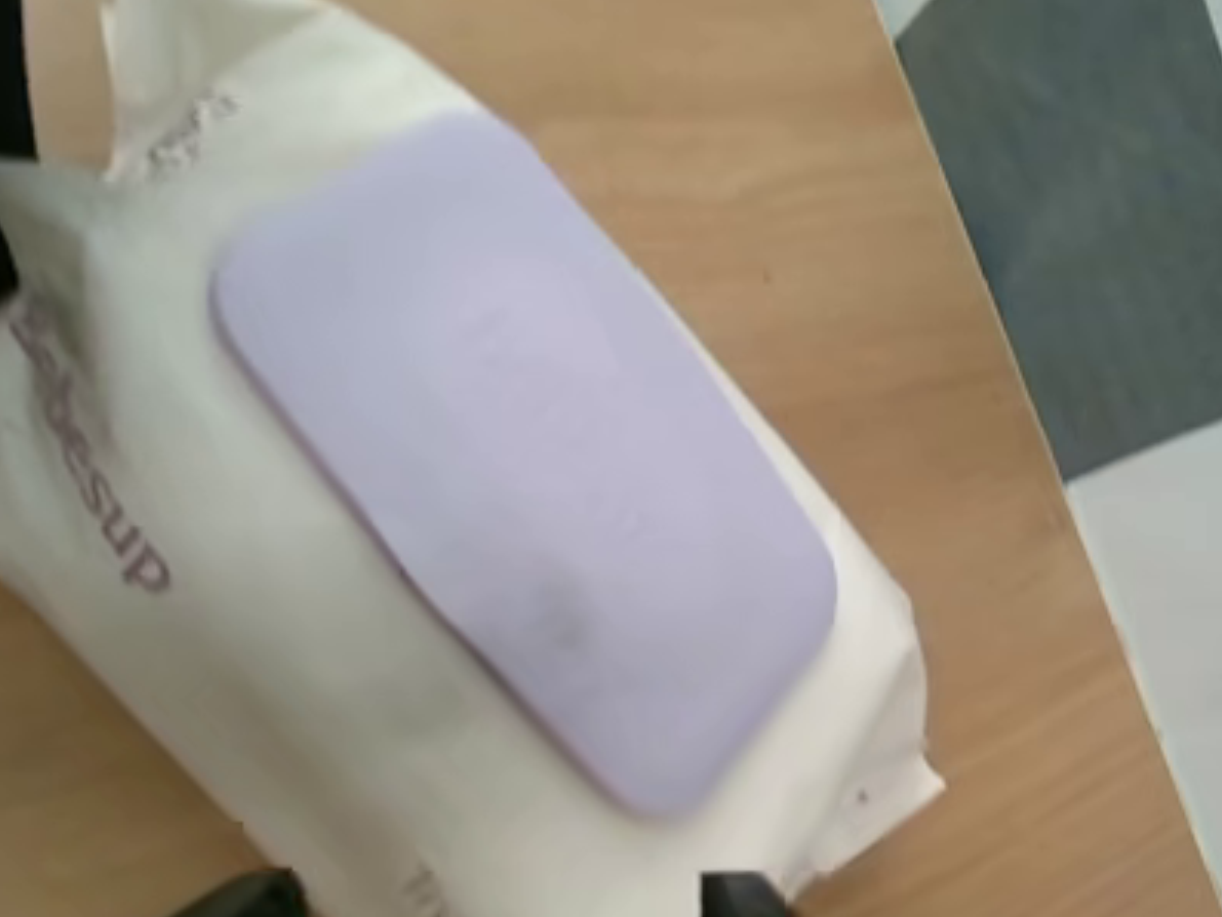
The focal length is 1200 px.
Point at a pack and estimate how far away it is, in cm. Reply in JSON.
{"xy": [361, 792], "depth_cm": 18.1}
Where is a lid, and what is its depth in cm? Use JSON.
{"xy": [530, 453], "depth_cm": 19.1}
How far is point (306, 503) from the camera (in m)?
0.176
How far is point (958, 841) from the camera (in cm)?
31.1
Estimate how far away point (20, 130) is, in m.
0.165
